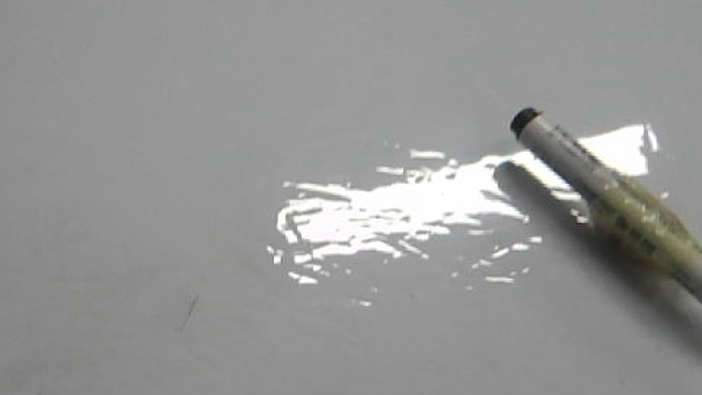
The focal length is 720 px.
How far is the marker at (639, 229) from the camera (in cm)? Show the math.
Real size ~ 2.2 cm
Opposite edges: (626, 249), (660, 200)
Size in the image = sqrt((660 - 626)**2 + (249 - 200)**2) = 60 px
Distance = focal length * real size / size in the image = 720 * 2.2 / 60 = 26.4 cm
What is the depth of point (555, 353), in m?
0.271
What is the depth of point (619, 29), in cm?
34.1
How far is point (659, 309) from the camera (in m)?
0.278
